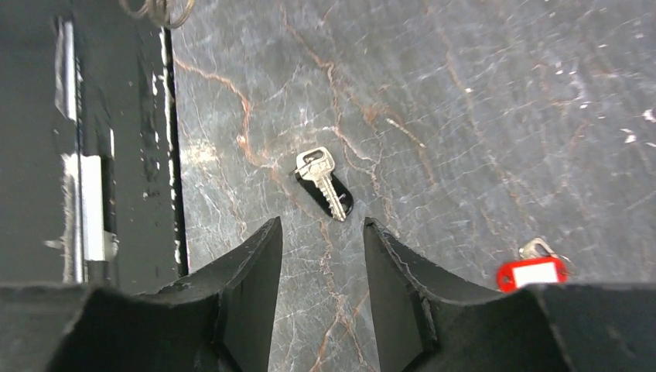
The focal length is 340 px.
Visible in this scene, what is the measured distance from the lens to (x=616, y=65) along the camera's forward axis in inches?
10.10

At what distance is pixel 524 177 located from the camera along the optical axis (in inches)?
9.47

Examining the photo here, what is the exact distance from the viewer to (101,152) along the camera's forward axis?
0.225 metres

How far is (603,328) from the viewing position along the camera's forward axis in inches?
1.23

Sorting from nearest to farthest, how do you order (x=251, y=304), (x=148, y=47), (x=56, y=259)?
(x=251, y=304)
(x=56, y=259)
(x=148, y=47)

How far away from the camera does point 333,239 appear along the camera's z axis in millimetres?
227

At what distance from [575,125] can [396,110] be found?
0.137m

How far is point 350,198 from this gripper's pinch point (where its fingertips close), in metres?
0.083

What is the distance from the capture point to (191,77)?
0.236 m

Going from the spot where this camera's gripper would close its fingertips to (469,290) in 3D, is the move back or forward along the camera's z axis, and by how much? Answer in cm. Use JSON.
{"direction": "back", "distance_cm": 7.7}

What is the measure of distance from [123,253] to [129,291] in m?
0.024

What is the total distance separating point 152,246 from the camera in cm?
21.9

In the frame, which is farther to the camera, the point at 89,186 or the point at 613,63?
the point at 613,63

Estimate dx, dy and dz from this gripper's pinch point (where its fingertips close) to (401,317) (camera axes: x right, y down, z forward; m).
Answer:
(0.017, 0.010, -0.081)

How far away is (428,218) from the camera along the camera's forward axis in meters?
0.233

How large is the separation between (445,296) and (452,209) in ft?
0.593

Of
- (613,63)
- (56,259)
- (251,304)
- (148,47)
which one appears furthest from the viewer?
(613,63)

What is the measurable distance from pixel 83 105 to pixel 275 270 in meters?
0.203

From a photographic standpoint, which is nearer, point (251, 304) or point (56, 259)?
point (251, 304)

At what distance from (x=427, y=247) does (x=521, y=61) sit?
159 mm

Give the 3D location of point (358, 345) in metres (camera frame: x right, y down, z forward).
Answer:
(0.021, 0.104, 0.219)

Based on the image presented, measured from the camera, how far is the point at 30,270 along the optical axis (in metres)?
0.210

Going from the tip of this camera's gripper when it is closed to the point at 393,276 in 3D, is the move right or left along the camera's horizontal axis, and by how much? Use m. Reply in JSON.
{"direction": "right", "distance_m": 0.018}

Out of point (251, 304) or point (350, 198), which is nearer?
point (251, 304)

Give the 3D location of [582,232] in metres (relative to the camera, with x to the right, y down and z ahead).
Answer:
(0.184, 0.032, 0.238)

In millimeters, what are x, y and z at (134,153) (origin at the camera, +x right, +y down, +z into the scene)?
(-131, -23, 226)

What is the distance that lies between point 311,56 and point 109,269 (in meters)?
0.198
